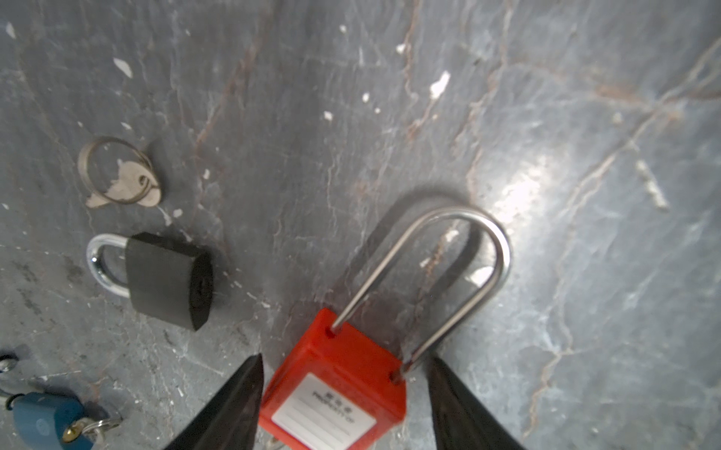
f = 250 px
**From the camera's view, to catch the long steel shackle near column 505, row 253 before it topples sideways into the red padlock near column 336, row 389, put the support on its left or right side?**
left

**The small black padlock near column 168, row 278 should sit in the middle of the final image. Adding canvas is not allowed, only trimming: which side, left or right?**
right

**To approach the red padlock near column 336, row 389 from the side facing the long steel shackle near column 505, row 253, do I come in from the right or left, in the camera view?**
right

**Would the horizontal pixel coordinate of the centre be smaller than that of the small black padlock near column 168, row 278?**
no

